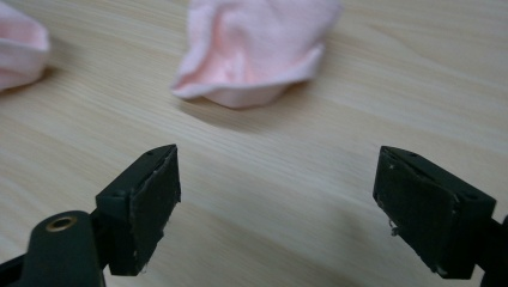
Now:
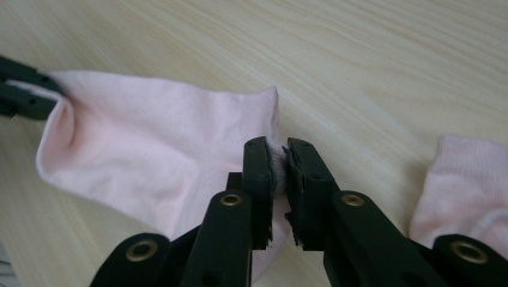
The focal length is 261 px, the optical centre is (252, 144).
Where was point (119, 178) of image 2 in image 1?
out of view
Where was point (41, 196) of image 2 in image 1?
out of view
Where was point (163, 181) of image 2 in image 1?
out of view
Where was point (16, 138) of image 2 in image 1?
out of view
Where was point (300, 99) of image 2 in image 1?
[108, 12]
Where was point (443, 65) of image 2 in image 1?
out of view
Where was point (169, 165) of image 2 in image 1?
out of view
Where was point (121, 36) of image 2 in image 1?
out of view
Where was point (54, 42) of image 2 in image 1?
out of view
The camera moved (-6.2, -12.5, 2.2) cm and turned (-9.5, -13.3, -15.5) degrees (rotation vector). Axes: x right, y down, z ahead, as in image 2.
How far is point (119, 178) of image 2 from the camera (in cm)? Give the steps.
Match in image 1: out of view, so can't triangulate
Estimated depth ≈ 14.2 cm
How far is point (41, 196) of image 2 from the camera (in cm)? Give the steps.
Match in image 1: out of view, so can't triangulate
Estimated depth ≈ 18.1 cm
